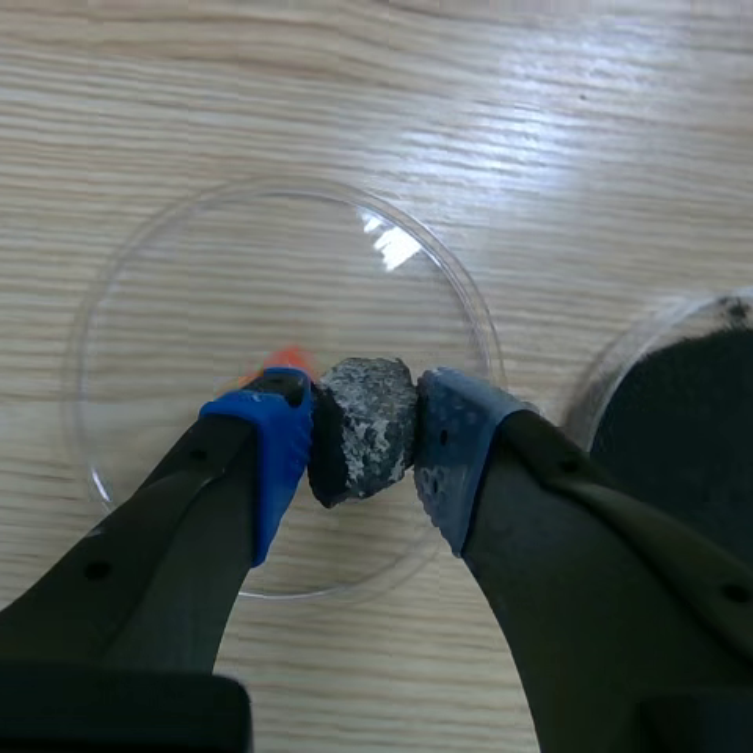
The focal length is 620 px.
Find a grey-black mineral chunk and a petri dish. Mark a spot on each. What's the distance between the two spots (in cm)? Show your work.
Grey-black mineral chunk: at (367, 396), depth ≈ 13.6 cm
Petri dish: at (259, 267), depth ≈ 14.2 cm
Gap across the image ≈ 3.8 cm
Depth gap = 14.2 − 13.6 = 0.6 cm
Distance = √(gap across the image² + depth gap²) = √(3.8² + 0.6²) = 3.8 cm
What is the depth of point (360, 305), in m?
0.144
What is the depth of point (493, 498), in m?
0.114
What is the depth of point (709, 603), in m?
0.068
